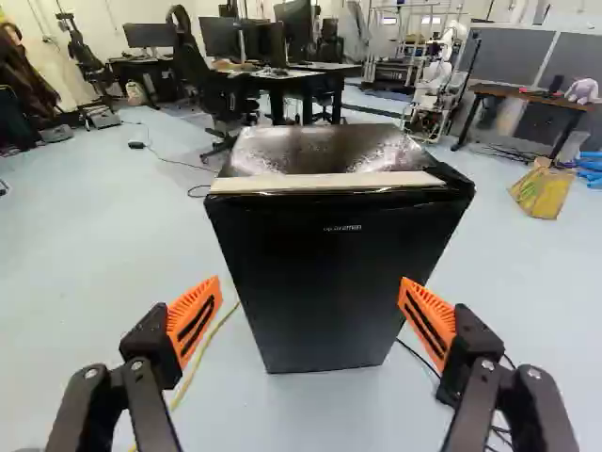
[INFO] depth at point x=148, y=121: 368 cm.
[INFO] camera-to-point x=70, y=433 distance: 8 cm.
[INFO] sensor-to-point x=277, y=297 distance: 55 cm.
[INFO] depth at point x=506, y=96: 221 cm.
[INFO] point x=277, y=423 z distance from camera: 76 cm.
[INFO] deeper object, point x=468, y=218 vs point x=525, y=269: Point x=468, y=218.
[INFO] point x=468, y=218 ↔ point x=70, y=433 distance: 207 cm.
